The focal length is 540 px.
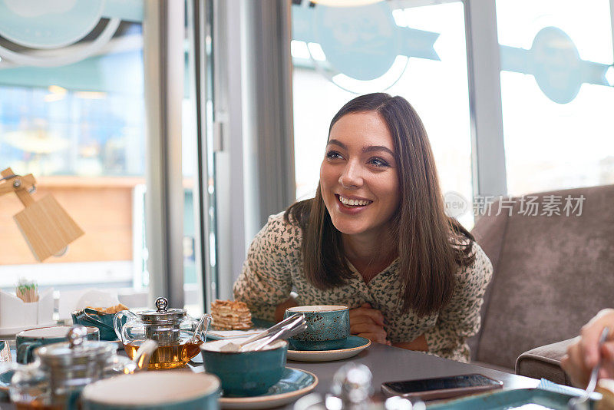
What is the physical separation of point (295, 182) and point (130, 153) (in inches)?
31.3

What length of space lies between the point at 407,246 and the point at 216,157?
5.03ft

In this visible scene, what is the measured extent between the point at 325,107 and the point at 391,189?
1345mm

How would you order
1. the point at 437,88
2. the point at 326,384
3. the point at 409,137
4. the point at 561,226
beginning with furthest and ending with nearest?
1. the point at 437,88
2. the point at 561,226
3. the point at 409,137
4. the point at 326,384

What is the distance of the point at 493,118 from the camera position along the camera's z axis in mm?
2410

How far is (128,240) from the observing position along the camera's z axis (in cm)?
261

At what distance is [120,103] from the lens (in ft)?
8.32

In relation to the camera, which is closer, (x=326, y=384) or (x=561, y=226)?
(x=326, y=384)

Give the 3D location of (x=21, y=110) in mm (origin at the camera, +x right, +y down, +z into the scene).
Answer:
(-1241, -412, 2336)

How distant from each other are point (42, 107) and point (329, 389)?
2.18 metres

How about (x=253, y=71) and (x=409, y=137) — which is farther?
(x=253, y=71)

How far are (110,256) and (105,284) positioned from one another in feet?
0.46

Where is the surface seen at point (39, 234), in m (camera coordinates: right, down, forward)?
(-0.73, 0.08, 1.47)

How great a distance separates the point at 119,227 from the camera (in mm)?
2592

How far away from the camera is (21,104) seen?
7.68 ft

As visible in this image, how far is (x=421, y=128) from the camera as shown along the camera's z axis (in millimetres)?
1347

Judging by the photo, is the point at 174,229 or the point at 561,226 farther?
the point at 174,229

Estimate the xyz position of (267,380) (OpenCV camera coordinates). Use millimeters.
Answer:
(-46, 204, 626)

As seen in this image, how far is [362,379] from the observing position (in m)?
0.42

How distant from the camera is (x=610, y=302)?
1.54m

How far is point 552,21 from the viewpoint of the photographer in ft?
7.55

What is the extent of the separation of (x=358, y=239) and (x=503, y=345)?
2.39 ft

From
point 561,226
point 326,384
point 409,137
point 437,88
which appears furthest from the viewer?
point 437,88
